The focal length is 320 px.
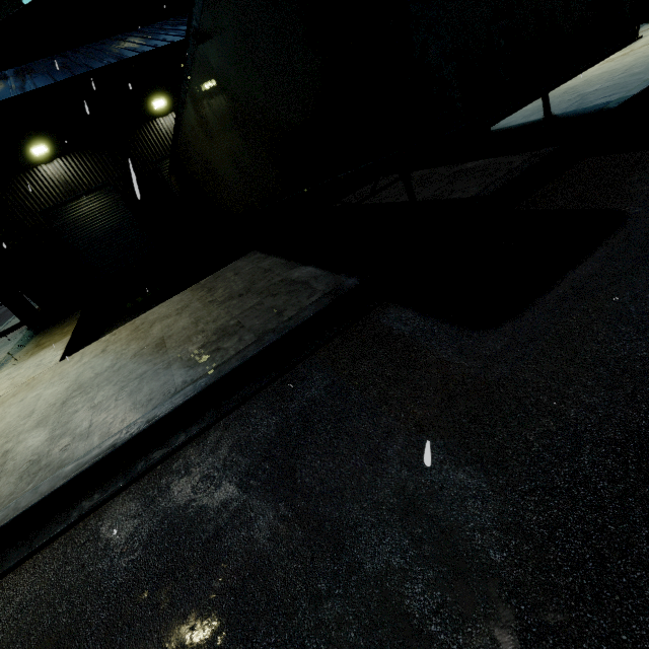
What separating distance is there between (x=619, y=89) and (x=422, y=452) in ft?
34.9

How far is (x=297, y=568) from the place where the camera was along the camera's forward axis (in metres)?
2.20

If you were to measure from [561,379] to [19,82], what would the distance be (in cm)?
1437

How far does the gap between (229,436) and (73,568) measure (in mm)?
1693

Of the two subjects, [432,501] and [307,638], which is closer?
[307,638]

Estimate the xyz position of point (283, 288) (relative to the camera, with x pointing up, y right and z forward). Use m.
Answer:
(0.65, -0.74, 5.85)

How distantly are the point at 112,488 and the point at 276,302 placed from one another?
10.6ft

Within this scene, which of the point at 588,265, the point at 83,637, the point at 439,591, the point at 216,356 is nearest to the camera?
the point at 439,591

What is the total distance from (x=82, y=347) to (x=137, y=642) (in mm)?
11242

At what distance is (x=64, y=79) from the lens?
813cm

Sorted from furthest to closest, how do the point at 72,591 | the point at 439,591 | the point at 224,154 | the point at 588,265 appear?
the point at 224,154 > the point at 588,265 > the point at 72,591 > the point at 439,591

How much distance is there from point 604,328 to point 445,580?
2.43m

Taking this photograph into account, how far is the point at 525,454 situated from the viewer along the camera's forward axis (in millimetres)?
2213

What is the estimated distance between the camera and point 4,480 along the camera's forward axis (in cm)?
418

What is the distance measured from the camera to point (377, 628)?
5.86 ft

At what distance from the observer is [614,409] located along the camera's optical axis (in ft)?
7.30

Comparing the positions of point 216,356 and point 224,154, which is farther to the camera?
point 224,154

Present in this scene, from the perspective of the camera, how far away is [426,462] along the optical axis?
4.93 ft

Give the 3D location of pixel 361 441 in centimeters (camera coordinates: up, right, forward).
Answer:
(-102, 32, 283)

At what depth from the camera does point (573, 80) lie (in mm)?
11102

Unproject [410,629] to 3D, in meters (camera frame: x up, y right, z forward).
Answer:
(-1.63, 0.46, 1.73)

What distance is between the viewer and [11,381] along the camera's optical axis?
313 inches

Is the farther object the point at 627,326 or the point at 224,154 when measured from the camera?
the point at 224,154
